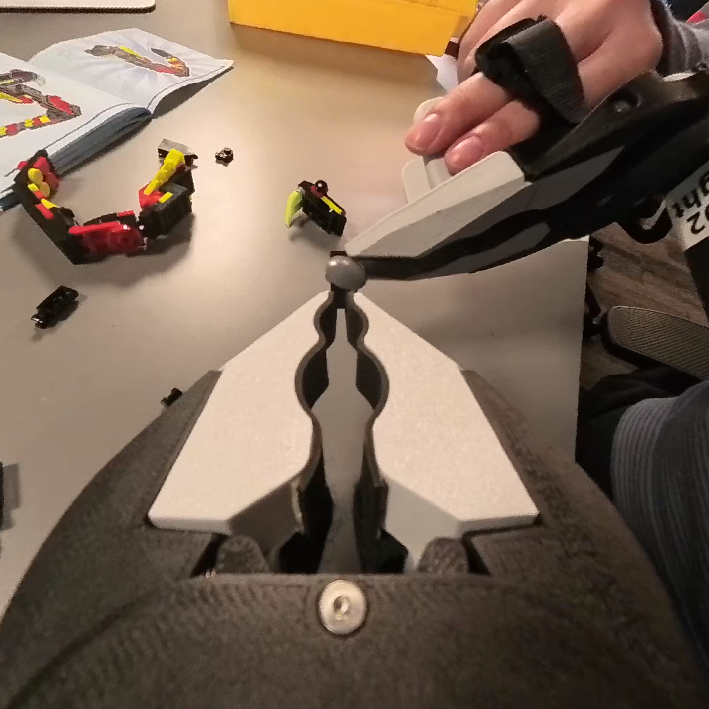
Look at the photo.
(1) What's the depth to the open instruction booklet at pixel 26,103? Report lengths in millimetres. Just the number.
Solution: 237
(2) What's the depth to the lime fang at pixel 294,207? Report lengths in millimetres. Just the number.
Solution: 245
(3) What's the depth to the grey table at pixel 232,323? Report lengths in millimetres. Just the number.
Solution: 199
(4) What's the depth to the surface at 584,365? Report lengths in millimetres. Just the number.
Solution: 1211
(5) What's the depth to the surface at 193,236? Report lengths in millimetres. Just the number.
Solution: 227
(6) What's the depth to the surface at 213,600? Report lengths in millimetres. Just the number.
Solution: 52
